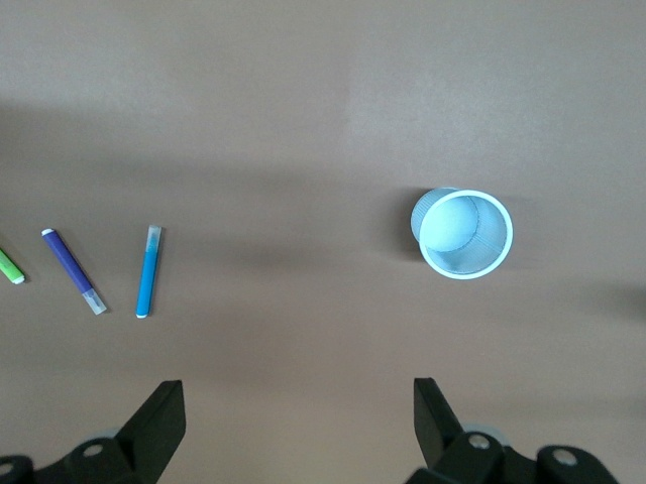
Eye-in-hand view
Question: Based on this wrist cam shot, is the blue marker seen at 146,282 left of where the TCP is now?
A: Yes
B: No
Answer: A

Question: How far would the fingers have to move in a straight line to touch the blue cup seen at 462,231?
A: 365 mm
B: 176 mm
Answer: A

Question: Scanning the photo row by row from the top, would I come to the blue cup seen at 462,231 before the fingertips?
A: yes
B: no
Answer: A

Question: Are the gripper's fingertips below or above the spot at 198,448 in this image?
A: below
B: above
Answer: B

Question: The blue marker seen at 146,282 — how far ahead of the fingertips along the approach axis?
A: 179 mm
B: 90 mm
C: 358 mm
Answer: C

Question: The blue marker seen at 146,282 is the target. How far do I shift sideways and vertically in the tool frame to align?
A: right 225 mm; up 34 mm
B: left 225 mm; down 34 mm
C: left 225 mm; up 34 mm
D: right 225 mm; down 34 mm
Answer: B

